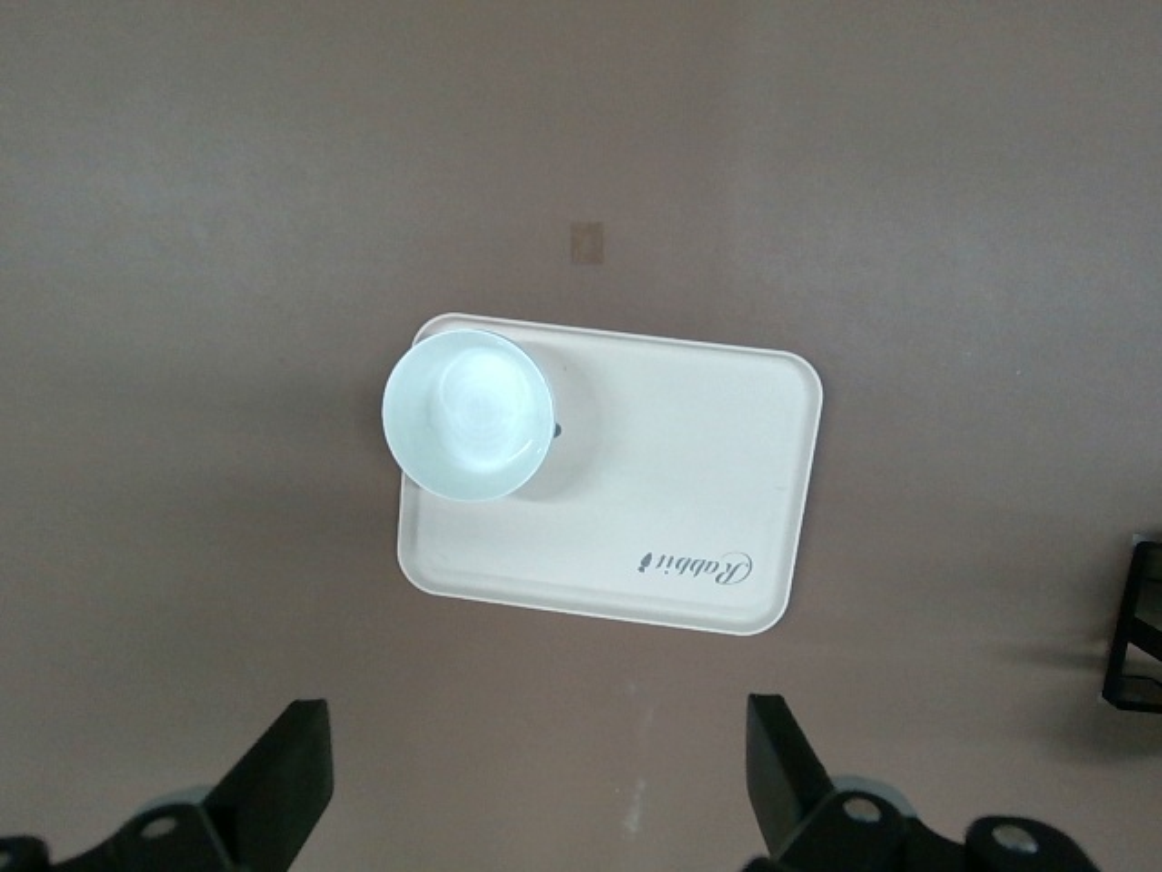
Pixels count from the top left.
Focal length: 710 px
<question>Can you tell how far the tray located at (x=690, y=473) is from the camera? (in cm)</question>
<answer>About 53.6 cm.</answer>
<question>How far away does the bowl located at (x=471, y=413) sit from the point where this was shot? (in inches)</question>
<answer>About 20.7 in.</answer>
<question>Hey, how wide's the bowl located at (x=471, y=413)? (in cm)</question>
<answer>About 11.8 cm.</answer>
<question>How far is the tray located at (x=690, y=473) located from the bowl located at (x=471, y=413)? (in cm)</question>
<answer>About 17.2 cm.</answer>
